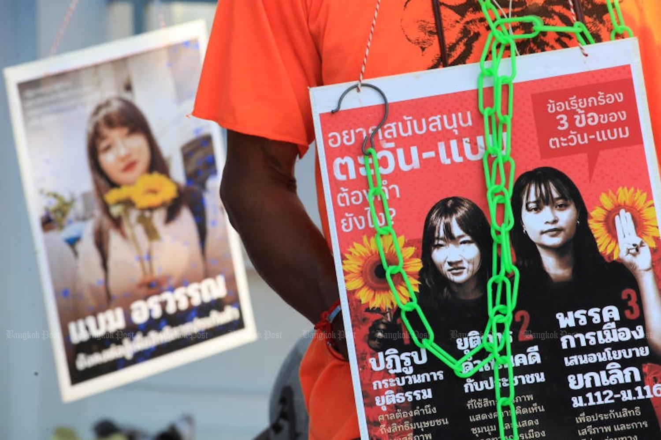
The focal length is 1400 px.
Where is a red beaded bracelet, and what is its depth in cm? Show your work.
Position in the image: (327, 326)
Edge pixels: (330, 305), (334, 355)
Size in the image = √((334 - 330)² + (355 - 305)²) = 50 px
Real size ≈ 5.5 cm
Depth = focal length · real size / size in the image = 1400 · 5.5 / 50 = 154.0 cm
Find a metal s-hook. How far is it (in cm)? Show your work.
Position in the image: (382, 120)
Edge pixels: (358, 84), (373, 147)
Size in the image = √((373 - 358)² + (147 - 84)²) = 65 px
Real size ≈ 6.5 cm
Depth = focal length · real size / size in the image = 1400 · 6.5 / 65 = 140.0 cm
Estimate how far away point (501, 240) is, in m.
1.373
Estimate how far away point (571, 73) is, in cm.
139.8
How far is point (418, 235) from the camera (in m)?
1.389
